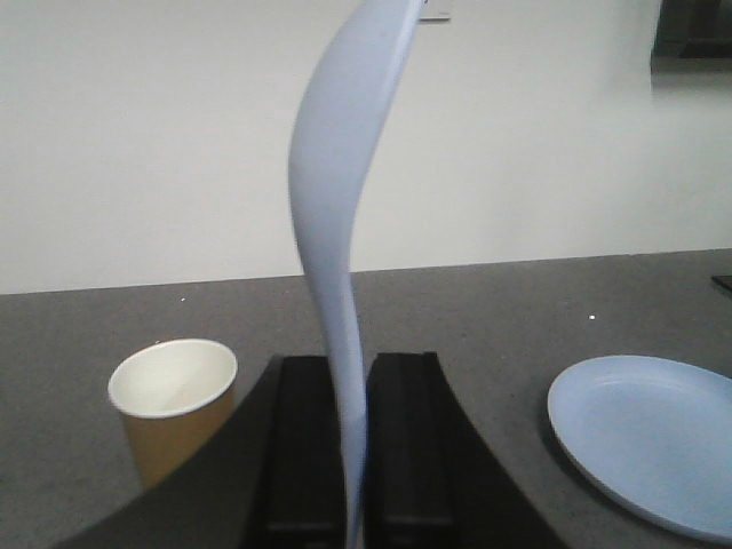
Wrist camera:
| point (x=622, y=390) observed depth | 57cm. |
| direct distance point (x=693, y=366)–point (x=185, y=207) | 64cm. |
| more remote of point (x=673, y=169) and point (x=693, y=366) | Point (x=673, y=169). |
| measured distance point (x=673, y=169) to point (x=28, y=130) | 92cm. |
